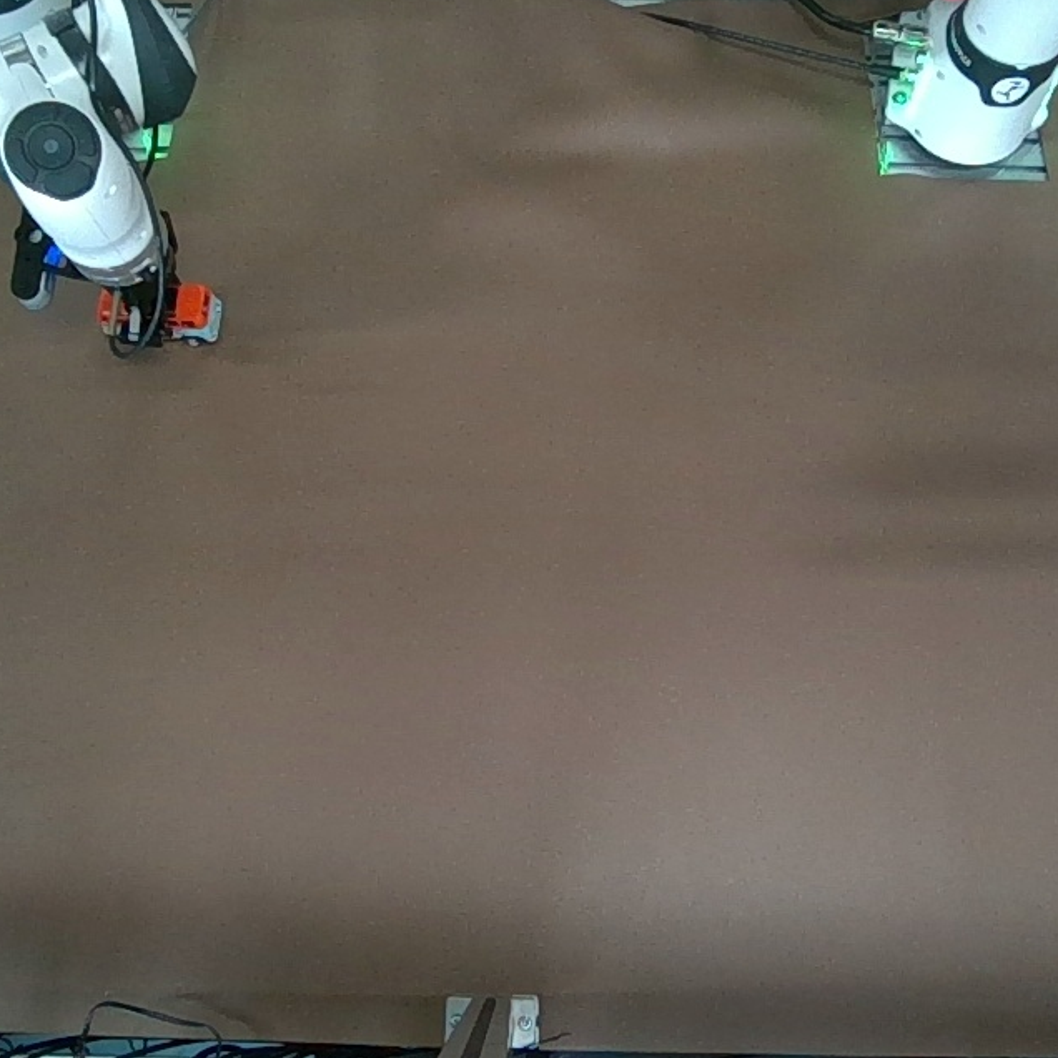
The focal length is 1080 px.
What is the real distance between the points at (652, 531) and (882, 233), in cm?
44.2
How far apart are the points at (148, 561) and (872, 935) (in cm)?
77.8
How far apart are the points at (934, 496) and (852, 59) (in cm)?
55.0
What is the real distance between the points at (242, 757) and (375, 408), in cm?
38.2
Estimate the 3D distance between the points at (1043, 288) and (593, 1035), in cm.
90.9
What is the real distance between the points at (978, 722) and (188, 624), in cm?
77.5
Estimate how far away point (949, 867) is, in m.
0.999
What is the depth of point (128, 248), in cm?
90.2
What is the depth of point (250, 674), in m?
1.055
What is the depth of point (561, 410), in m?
1.146
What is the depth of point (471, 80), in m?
1.266
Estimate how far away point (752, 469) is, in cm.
112.6
